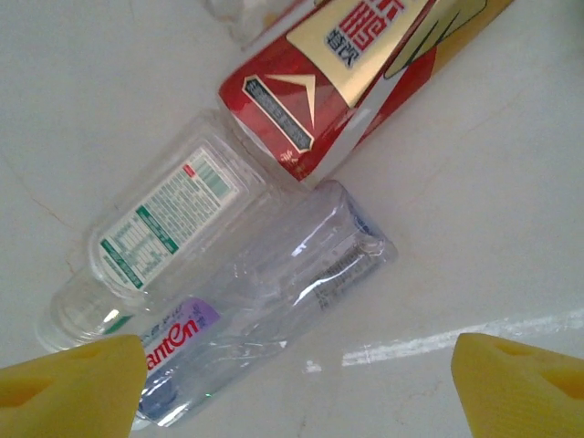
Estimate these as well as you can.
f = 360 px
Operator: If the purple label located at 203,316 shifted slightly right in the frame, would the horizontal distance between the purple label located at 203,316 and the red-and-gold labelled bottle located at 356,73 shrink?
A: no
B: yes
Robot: B: yes
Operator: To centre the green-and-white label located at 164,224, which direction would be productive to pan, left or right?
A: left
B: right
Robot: A: left
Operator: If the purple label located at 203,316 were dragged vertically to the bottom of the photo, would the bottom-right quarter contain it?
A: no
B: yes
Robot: A: no
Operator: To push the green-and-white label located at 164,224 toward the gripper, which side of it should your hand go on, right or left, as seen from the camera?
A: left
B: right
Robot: A: left
